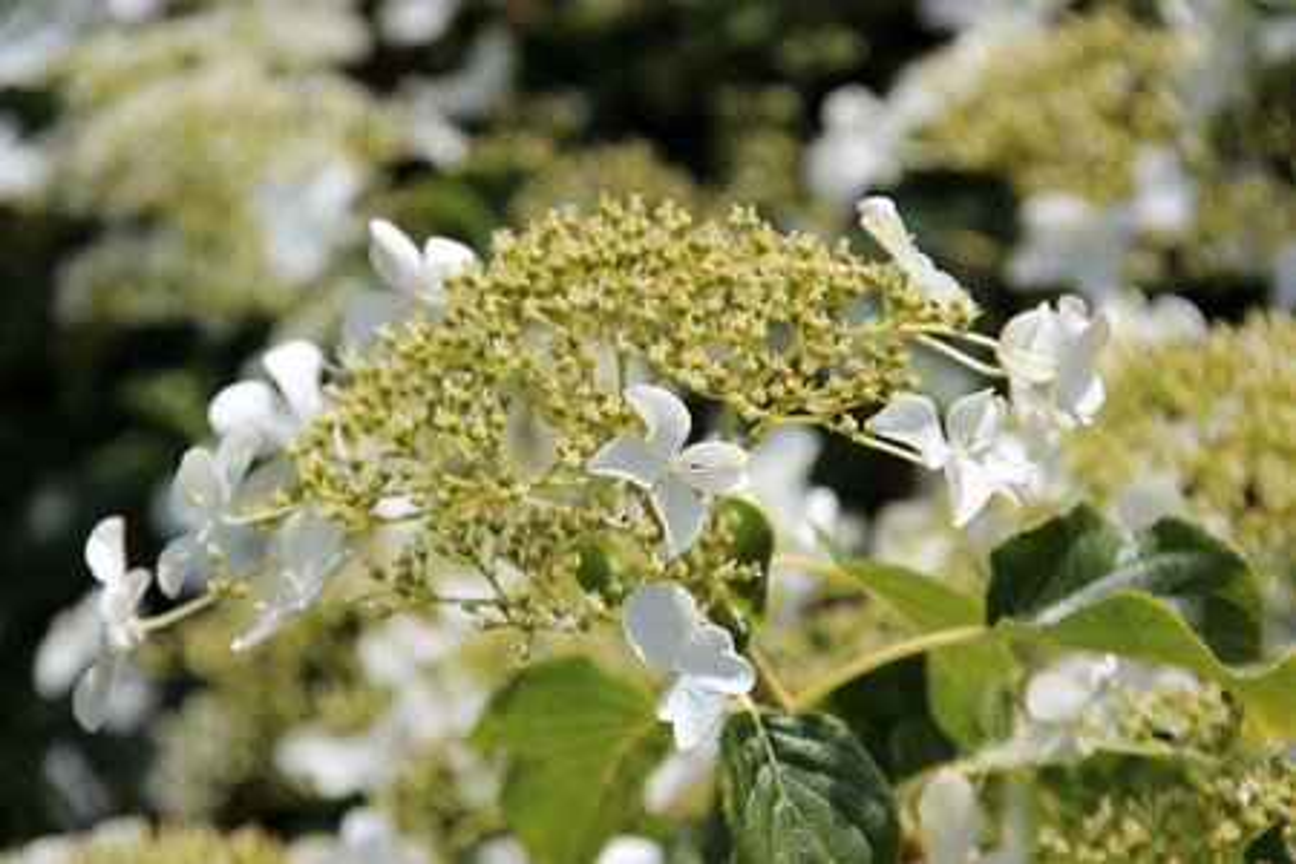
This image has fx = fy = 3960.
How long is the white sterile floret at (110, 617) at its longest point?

3.9 centimetres

